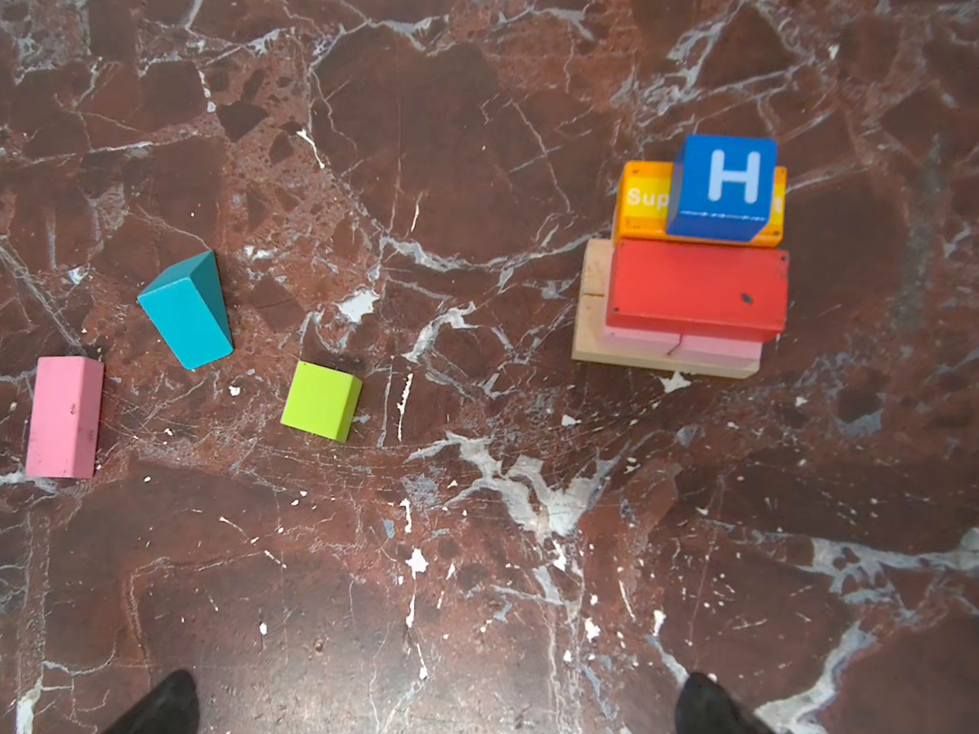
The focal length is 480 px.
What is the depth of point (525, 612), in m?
0.22
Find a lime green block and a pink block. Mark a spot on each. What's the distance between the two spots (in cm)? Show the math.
Lime green block: at (324, 390), depth ≈ 22.9 cm
Pink block: at (65, 411), depth ≈ 25.1 cm
Difference in the image plane ≈ 14.1 cm
Depth difference = 25.1 - 22.9 = 2.2 cm
Straight-line distance = sqrt(difference in the image plane^2 + depth difference^2) = sqrt(14.1^2 + 2.2^2) = 14.3 cm
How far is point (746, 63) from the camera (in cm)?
23.0
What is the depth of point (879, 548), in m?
0.20
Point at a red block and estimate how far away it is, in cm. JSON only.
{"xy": [696, 290], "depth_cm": 17.7}
